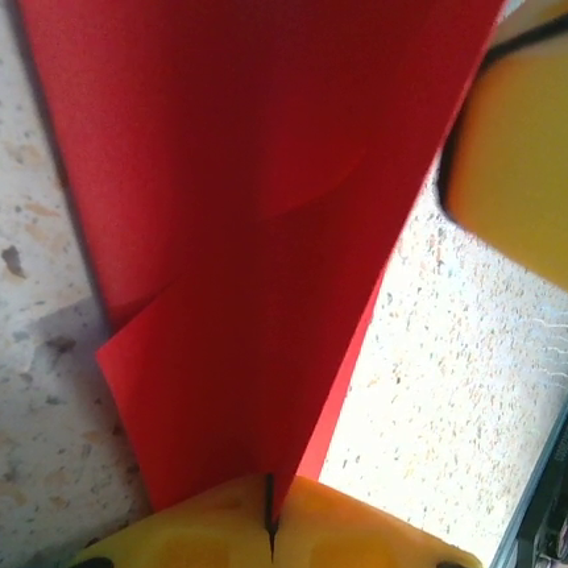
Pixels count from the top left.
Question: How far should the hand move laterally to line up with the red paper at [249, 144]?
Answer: 0.4 cm to the left.

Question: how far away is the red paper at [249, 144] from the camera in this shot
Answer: ~7.5 cm.

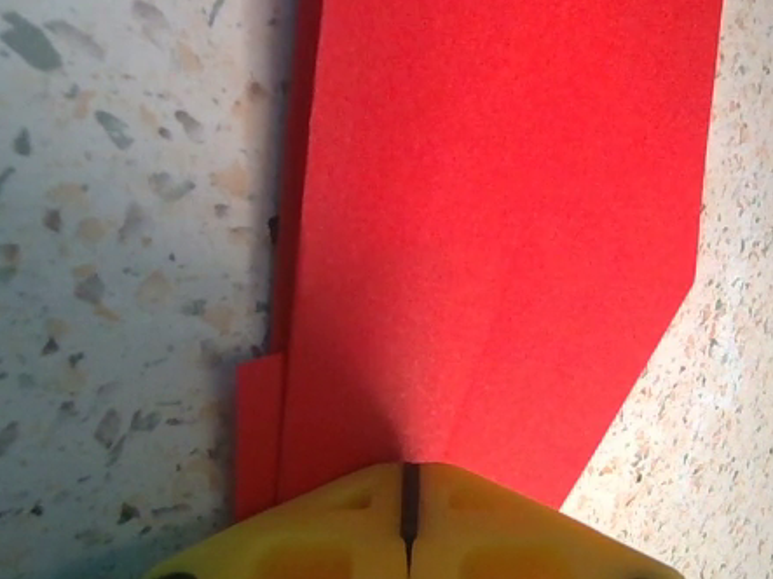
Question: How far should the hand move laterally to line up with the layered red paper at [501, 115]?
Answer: 1.2 cm to the right.

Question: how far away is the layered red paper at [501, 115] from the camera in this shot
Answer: ~9.0 cm.

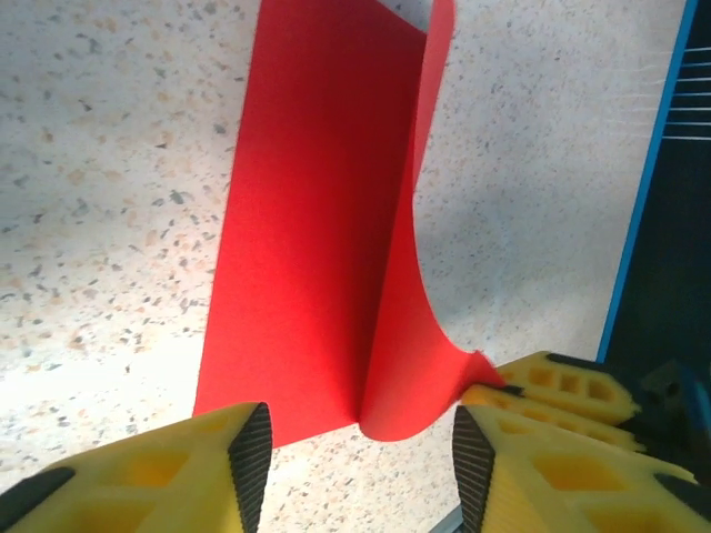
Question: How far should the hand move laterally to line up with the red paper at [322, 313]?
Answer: 1.8 cm to the left.

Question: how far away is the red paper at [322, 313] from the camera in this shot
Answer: ~19.4 cm.

